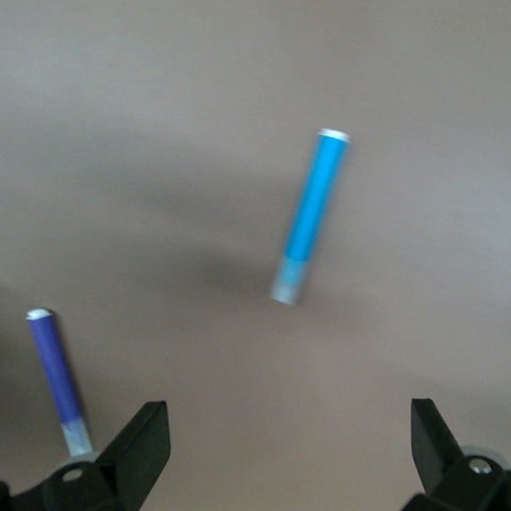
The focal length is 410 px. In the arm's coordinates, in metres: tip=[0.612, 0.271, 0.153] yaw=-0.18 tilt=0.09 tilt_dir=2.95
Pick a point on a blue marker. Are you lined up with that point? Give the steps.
Blue marker: pixel (332, 143)
Going straight down, the gripper lands at: (319, 310)
Gap right in the image ≈ 0.012 m
Gap up in the image ≈ 0.124 m
Image right, in the arm's axes = (cos(yaw), sin(yaw)) = (cos(-0.18), sin(-0.18)) = (0.984, -0.179)
Image up, in the arm's axes = (-sin(yaw), cos(yaw)) = (0.179, 0.984)
Move = gap right · image right + gap up · image up = 0.012 · (0.984, -0.179) + 0.124 · (0.179, 0.984) = (0.034, 0.120) m
New position = tip + move = (0.612, 0.271) + (0.034, 0.120) = (0.646, 0.391) m
Length of the move = √(0.034² + 0.120²) = 0.125 m
Lined up (within 0.02 m)? 0.125 ≥ 0.02, so no
